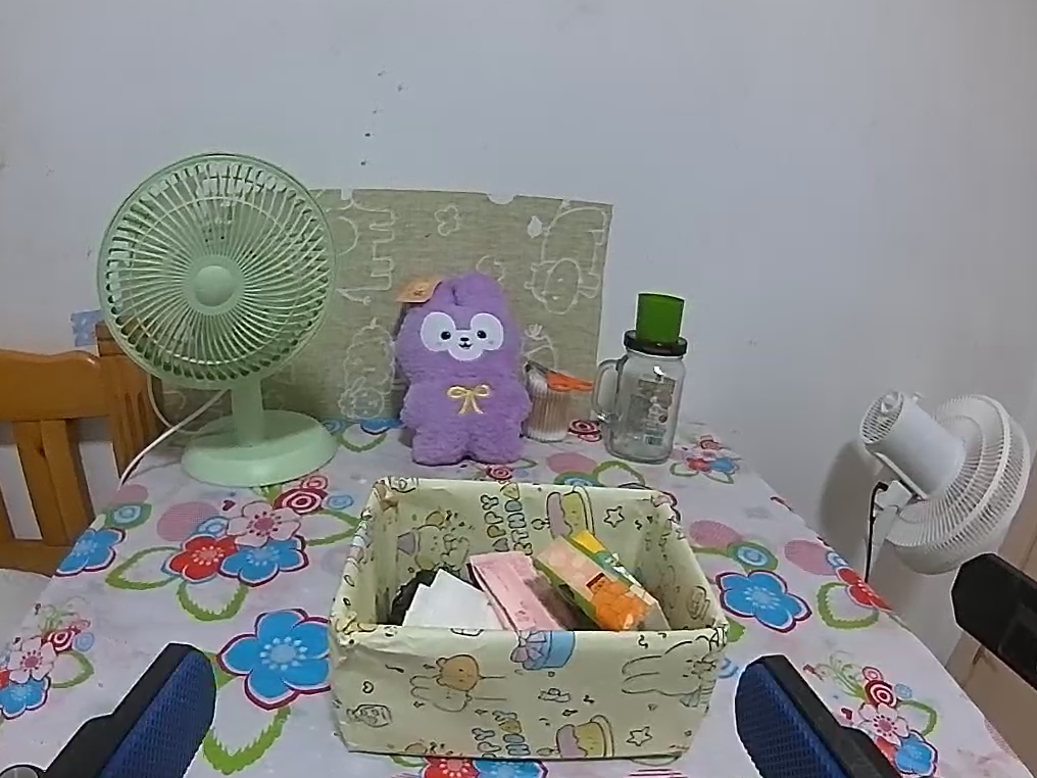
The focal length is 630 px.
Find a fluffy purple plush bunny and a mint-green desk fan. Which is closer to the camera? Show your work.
Fluffy purple plush bunny: pixel (467, 404), depth ≈ 65.0 cm
Mint-green desk fan: pixel (218, 256), depth ≈ 46.8 cm
Compare the depths: 46.8 < 65.0
Answer: mint-green desk fan
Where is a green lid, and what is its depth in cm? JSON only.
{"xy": [655, 311], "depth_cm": 63.8}
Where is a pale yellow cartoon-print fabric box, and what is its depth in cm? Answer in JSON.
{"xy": [411, 690], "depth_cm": 28.6}
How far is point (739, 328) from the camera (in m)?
0.795
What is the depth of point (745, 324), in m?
0.794
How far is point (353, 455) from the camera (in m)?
0.678
